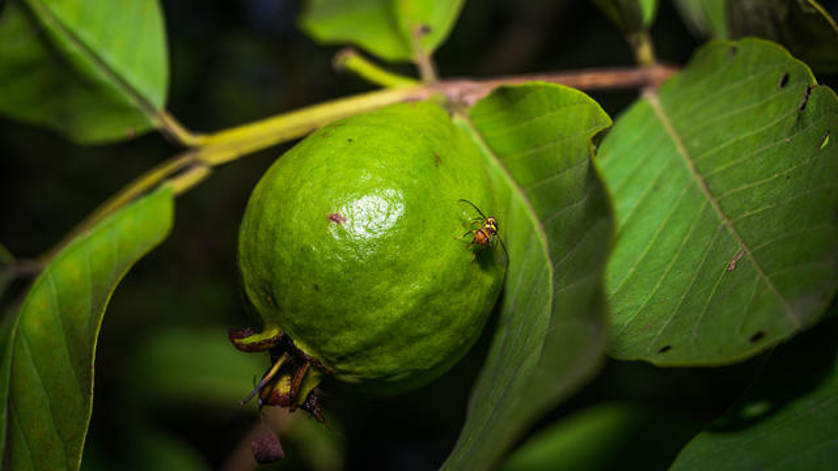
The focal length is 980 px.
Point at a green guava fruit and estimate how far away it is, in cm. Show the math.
Position in the image: (369, 254)
Edges: (293, 406), (443, 110)
Span in pixels = sqrt((443 - 293)^2 + (406 - 110)^2) = 332 px
Actual span ≈ 6.8 cm
Distance = focal length * actual span / span in pixels = 980 * 6.8 / 332 = 20.1 cm
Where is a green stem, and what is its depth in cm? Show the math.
Position in the image: (321, 118)
Edges: (38, 259), (672, 71)
Span in pixels = sqrt((672 - 38)^2 + (259 - 71)^2) = 661 px
Actual span ≈ 16.8 cm
Distance = focal length * actual span / span in pixels = 980 * 16.8 / 661 = 24.9 cm
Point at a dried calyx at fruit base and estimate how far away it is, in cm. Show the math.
Position in the image: (283, 373)
Edges: (242, 330), (324, 421)
Span in pixels = sqrt((324 - 242)^2 + (421 - 330)^2) = 122 px
Actual span ≈ 2.7 cm
Distance = focal length * actual span / span in pixels = 980 * 2.7 / 122 = 21.7 cm
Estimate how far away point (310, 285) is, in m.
0.20
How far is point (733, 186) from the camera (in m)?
0.21
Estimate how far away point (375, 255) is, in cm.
19.7
